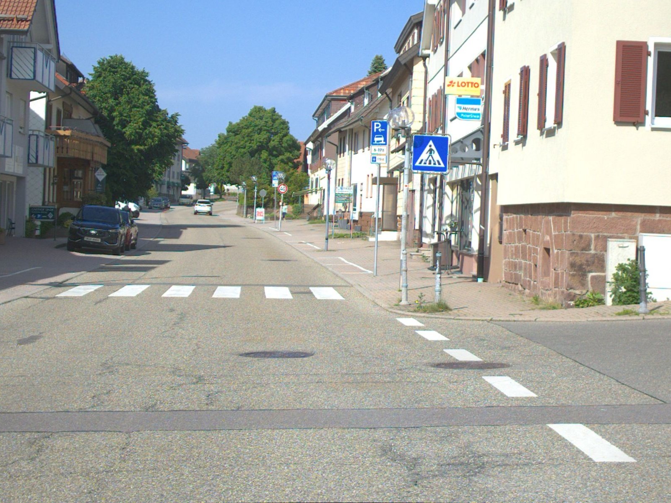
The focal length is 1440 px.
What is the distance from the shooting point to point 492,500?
25.0 feet

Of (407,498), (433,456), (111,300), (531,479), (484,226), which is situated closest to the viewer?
(407,498)

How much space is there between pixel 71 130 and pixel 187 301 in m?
43.2

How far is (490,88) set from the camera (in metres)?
32.9

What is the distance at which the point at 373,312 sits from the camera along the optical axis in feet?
76.2

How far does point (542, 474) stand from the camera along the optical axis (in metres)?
8.31

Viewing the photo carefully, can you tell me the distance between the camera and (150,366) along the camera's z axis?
14.4 metres

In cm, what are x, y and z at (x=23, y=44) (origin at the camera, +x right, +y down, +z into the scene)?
(-1099, -724, 5061)

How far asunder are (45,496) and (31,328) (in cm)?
1166

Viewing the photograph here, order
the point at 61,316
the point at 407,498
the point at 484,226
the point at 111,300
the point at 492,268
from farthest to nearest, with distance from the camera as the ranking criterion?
1. the point at 484,226
2. the point at 492,268
3. the point at 111,300
4. the point at 61,316
5. the point at 407,498

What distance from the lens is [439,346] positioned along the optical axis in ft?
54.7

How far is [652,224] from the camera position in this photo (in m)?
22.5

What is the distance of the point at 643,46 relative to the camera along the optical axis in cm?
2221

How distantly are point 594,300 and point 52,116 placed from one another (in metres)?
48.0

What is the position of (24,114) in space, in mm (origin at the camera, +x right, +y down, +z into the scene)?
(-11306, -4935, 52141)

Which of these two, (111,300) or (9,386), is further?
(111,300)

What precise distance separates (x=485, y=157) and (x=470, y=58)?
720cm

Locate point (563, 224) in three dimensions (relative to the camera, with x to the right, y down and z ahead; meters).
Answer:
(3.87, -0.45, 24.39)

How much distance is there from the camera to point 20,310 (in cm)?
2246

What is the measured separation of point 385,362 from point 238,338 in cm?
350

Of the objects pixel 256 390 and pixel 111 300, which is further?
pixel 111 300

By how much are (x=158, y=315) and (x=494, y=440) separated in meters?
12.8

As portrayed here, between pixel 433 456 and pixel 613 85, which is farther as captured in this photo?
pixel 613 85
